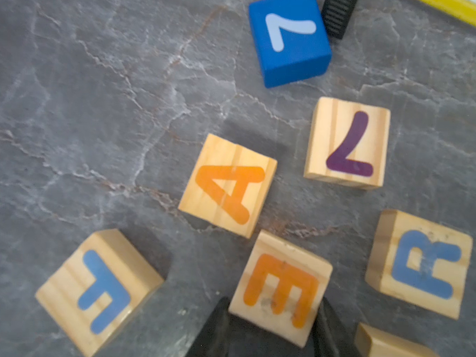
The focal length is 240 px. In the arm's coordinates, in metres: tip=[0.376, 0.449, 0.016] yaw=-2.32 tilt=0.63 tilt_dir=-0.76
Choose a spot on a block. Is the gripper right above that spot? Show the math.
Block: pixel (228, 186)
Going straight down, the gripper lands at: (270, 313)
Offset right in the image ≈ -0.016 m
Offset up in the image ≈ 0.047 m
Image right, in the arm's axes = (cos(yaw), sin(yaw)) = (cos(-2.32), sin(-2.32)) = (-0.681, -0.732)
Image up, in the arm's axes = (-sin(yaw), cos(yaw)) = (0.732, -0.681)
Move = offset right * image right + offset up * image up = -0.016 * (-0.681, -0.732) + 0.047 * (0.732, -0.681) = (0.045, -0.020) m
Goal = tip + move = (0.376, 0.449) + (0.045, -0.020) = (0.421, 0.429) m
Length of the move = sqrt(0.045^2 + (-0.020)^2) = 0.049 m
Lined up (within 0.02 m)? 0.049 >= 0.02, so no
